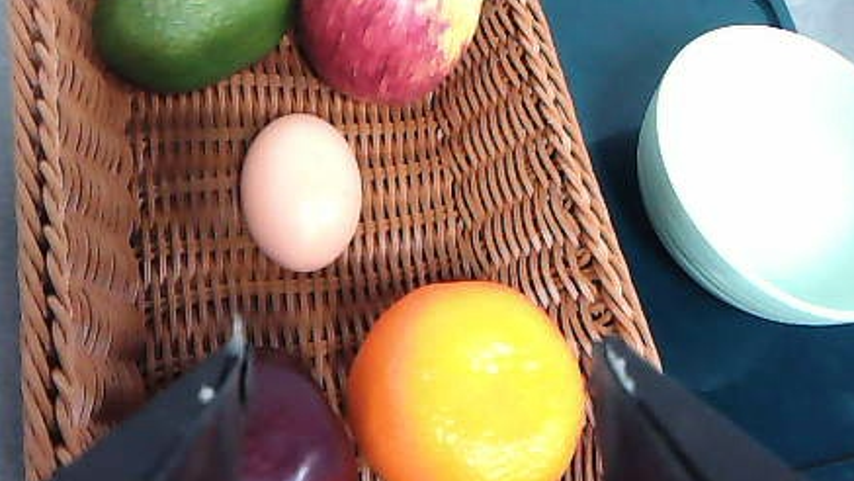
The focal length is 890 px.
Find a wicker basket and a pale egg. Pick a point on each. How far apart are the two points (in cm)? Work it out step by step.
Wicker basket: pixel (137, 257), depth ≈ 32.5 cm
Pale egg: pixel (298, 178), depth ≈ 31.4 cm
Difference across the image ≈ 6.7 cm
Depth difference = 32.5 - 31.4 = 1.1 cm
Total distance = √(difference across the image² + depth difference²) = √(6.7² + 1.1²) = 6.8 cm
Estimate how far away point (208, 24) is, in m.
0.320
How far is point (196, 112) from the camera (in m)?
0.355
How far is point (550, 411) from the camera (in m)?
0.280
